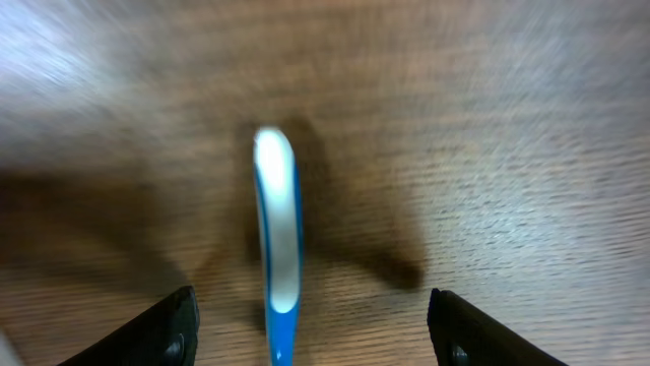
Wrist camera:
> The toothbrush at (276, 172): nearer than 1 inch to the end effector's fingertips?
no
